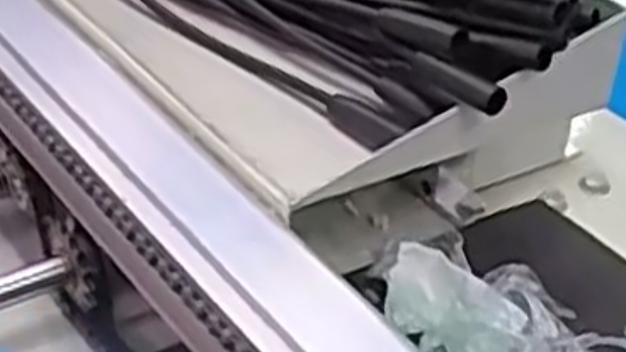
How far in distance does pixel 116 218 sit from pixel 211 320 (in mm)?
77

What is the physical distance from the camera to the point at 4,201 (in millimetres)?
586

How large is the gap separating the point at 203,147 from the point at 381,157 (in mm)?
81

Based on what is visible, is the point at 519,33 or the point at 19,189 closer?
the point at 519,33

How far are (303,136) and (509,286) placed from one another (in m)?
0.124

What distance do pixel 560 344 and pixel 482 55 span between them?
5.60 inches

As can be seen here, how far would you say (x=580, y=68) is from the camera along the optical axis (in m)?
0.523

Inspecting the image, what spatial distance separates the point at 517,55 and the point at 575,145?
0.676 ft

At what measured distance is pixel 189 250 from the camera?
44.0 centimetres

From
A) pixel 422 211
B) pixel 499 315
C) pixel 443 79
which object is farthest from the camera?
pixel 422 211

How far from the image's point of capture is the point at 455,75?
490mm

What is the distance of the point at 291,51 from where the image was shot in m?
0.553

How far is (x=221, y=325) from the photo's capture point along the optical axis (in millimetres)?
417

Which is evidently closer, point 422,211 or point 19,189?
point 19,189

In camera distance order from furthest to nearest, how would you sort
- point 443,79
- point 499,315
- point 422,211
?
point 422,211 → point 499,315 → point 443,79

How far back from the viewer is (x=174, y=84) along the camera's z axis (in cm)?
53.0

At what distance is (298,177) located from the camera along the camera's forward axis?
472 millimetres

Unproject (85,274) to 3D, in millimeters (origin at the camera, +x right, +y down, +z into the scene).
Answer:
(-106, 46, 539)

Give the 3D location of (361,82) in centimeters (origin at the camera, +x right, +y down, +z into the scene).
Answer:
(2.2, -4.3, 53.3)

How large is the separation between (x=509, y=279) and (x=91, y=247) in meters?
0.196

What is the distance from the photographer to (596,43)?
0.520 m

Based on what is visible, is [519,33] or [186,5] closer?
[519,33]

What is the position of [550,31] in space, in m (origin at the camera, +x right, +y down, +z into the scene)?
(0.100, -0.061, 0.486)
